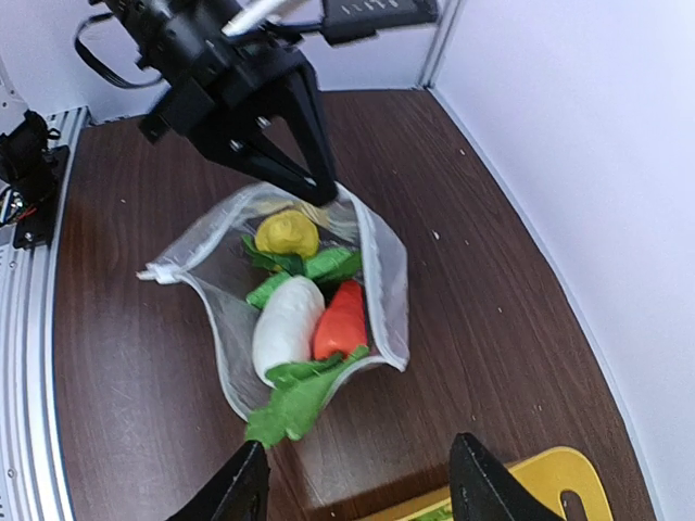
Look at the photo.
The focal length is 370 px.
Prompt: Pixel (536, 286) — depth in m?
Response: approximately 0.504 m

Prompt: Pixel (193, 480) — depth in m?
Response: approximately 0.297 m

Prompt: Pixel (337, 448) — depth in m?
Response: approximately 0.344 m

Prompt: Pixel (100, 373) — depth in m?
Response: approximately 0.328 m

